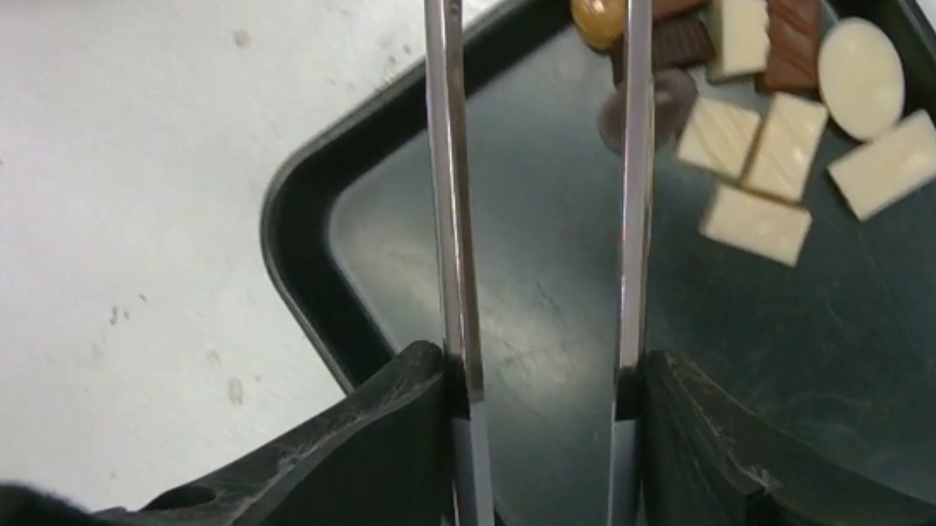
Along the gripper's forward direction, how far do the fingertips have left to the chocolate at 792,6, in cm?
about 14.8 cm
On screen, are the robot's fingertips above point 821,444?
yes
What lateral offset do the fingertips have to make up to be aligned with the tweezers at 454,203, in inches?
left 0.6 in
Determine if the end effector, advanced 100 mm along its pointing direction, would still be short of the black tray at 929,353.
no
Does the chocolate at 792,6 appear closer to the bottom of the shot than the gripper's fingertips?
no
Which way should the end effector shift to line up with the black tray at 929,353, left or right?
right
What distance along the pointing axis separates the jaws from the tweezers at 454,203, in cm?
about 1.0 cm
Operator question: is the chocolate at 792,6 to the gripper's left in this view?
no
